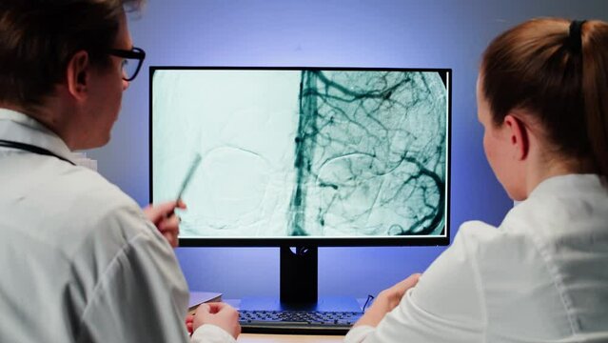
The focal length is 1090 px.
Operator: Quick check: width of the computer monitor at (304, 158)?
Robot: Width-wise, the computer monitor at (304, 158) comes in at 0.48 meters.
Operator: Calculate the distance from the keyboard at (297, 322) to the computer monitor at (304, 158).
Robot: The distance of the keyboard at (297, 322) from the computer monitor at (304, 158) is about 0.28 meters.
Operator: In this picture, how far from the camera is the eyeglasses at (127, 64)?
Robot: Looking through the camera, the eyeglasses at (127, 64) is about 1.53 meters away.
